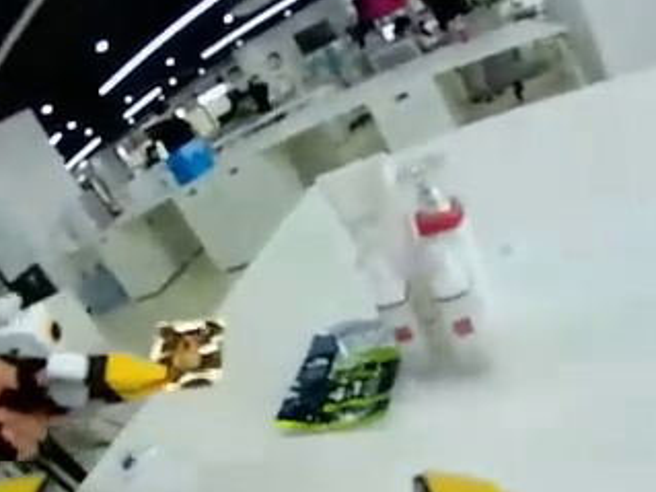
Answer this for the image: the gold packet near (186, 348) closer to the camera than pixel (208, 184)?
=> yes
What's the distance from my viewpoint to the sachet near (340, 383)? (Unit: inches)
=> Approximately 15.6 inches.
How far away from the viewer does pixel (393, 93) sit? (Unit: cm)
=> It's roughly 216.2 centimeters from the lens.
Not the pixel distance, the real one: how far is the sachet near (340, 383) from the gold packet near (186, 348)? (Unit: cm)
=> About 15.8 centimeters, straight-line.
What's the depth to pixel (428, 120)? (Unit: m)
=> About 2.164 meters.
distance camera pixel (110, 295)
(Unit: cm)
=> About 383.1 centimeters from the camera.
